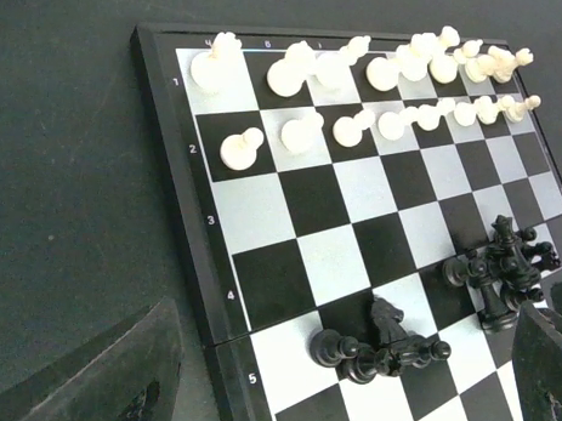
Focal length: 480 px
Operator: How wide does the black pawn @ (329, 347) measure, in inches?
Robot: I'd say 0.7in.
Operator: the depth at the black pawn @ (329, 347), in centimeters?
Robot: Somewhere near 19.8cm.
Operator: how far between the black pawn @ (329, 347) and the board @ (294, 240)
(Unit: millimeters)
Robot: ~48mm
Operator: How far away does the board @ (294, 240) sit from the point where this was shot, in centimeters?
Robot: Estimated at 21.4cm.
